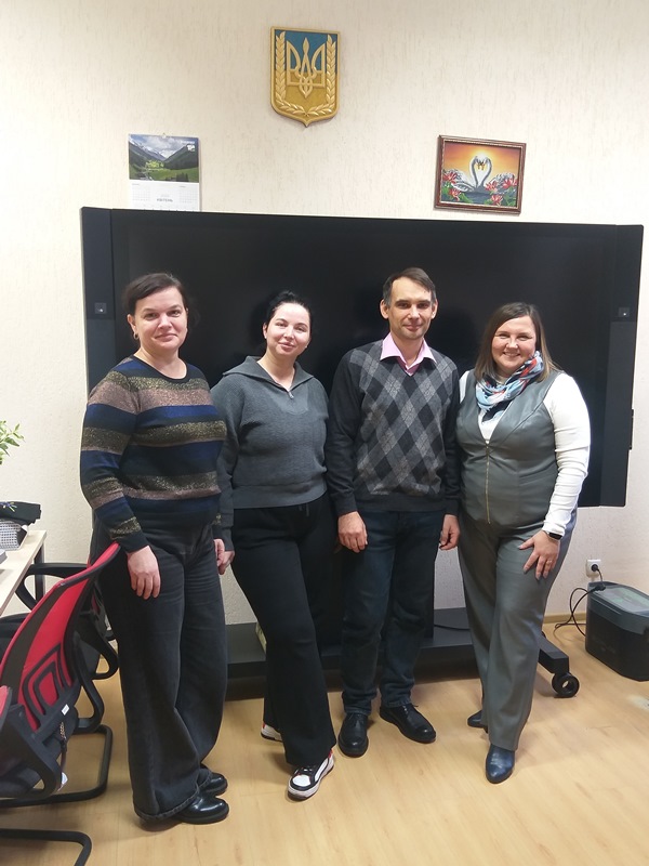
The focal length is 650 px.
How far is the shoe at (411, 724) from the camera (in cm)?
255.0
